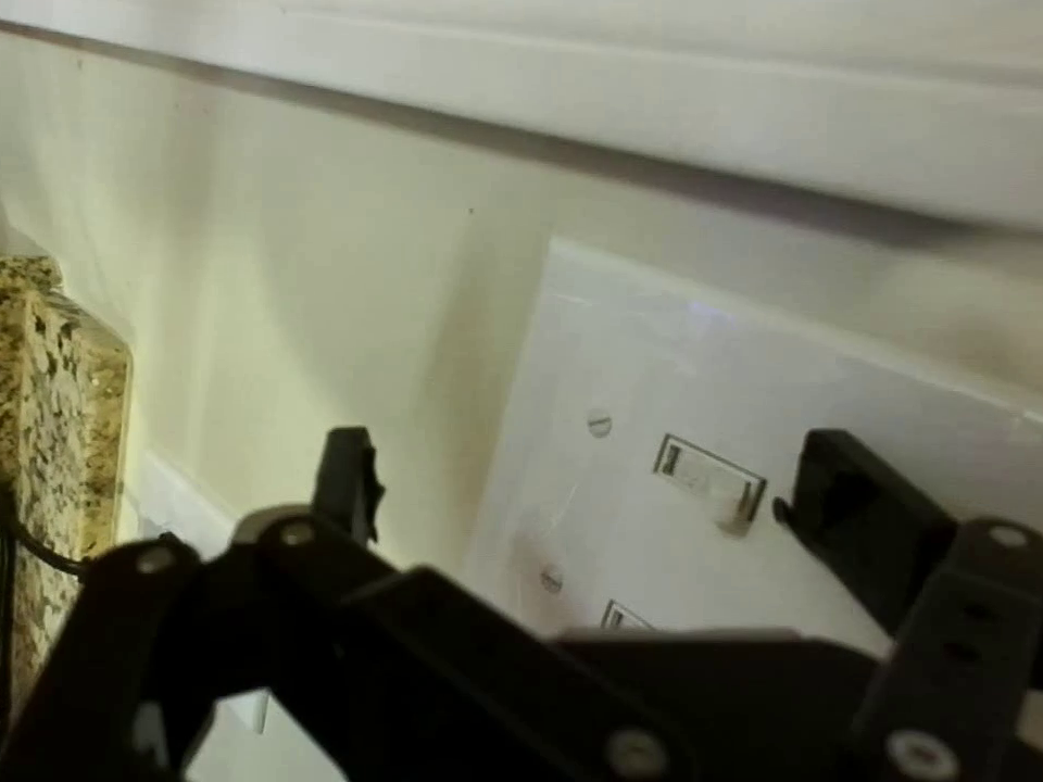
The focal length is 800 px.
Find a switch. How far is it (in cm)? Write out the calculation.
Position in the image: (711, 480)
Endpoints: (655, 460), (756, 510)
Size in the image = sqrt((756 - 655)**2 + (510 - 460)**2) = 113 px
True size ~ 2.5 cm
Depth = focal length * true size / size in the image = 800 * 2.5 / 113 = 17.7 cm
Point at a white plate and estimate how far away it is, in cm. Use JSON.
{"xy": [783, 381], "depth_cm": 16.6}
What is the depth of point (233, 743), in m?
0.35
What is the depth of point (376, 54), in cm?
23.7
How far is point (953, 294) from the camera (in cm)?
14.4
